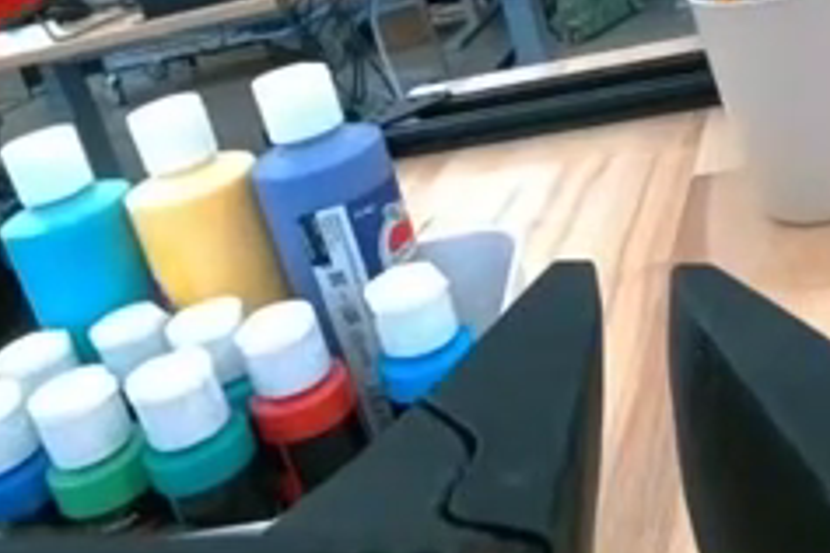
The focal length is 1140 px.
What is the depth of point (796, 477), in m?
0.07
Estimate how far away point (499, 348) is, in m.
0.09
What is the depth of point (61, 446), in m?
0.35
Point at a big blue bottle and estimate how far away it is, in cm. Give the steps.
Pixel: (71, 239)
Edge pixels: (11, 262), (133, 227)
Size in pixels = sqrt((133 - 11)**2 + (262 - 227)**2) = 127 px
Physical size ~ 4.4 cm
Depth = focal length * physical size / size in pixels = 1140 * 4.4 / 127 = 39.5 cm
